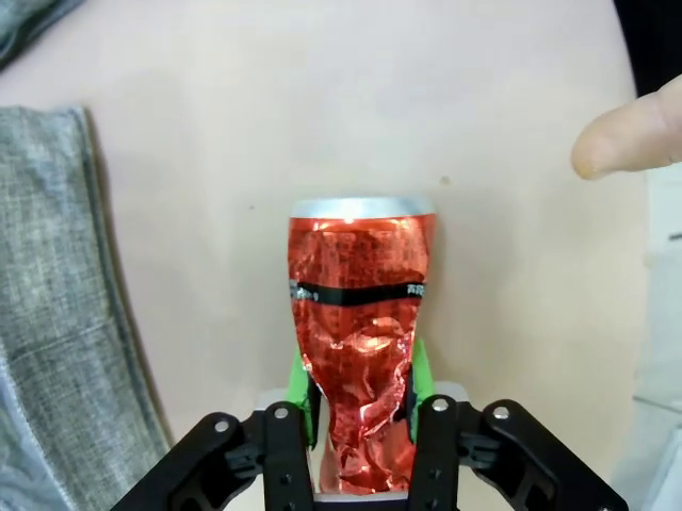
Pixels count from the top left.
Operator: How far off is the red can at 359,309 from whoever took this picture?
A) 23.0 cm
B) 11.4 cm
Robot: B
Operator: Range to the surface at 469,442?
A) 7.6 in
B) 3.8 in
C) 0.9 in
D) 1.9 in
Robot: B
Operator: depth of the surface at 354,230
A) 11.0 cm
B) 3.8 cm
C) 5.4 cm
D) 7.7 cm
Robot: A
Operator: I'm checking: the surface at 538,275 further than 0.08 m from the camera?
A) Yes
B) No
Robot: A
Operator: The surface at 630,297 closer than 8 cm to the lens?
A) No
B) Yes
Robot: A
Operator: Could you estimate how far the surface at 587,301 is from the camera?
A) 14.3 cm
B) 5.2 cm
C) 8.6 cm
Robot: A
